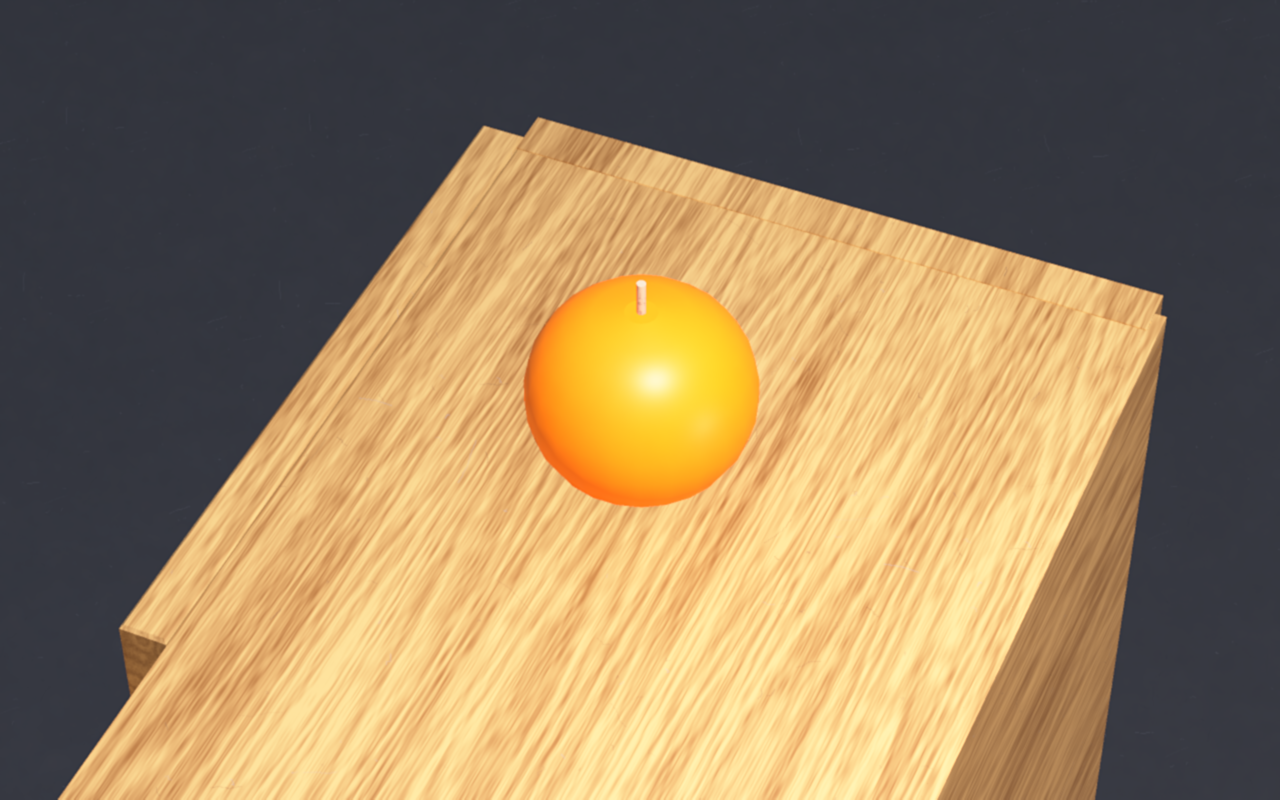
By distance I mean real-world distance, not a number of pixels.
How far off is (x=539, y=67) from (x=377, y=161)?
0.181 meters

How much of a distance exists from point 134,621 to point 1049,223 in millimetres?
1951

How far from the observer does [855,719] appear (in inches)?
34.09

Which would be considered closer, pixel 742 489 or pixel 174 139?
pixel 742 489

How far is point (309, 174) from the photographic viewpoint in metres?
2.818

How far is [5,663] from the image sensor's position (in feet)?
8.006

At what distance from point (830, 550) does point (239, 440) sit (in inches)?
68.08

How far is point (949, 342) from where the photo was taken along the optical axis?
0.964 meters

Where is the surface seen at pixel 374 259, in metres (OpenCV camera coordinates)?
(-0.216, -0.114, 2.744)

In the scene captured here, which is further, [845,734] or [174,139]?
[174,139]

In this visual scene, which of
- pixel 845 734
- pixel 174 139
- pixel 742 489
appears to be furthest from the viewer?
pixel 174 139

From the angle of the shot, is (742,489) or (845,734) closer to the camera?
(845,734)

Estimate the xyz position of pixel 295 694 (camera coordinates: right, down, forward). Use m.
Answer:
(-0.089, 0.076, 0.872)

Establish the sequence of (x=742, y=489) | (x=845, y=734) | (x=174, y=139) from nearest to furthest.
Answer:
(x=845, y=734) → (x=742, y=489) → (x=174, y=139)

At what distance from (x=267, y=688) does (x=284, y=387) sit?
5.831 feet

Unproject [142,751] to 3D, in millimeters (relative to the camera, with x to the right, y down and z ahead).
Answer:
(-126, 89, 859)

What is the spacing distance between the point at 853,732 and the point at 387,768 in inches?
4.68

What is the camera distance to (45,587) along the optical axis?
2492 millimetres

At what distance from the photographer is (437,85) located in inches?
114.14

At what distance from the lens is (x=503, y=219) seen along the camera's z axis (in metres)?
1.001

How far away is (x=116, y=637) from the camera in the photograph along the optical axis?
8.063 ft

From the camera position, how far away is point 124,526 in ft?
8.318

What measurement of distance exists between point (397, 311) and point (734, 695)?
0.565 feet
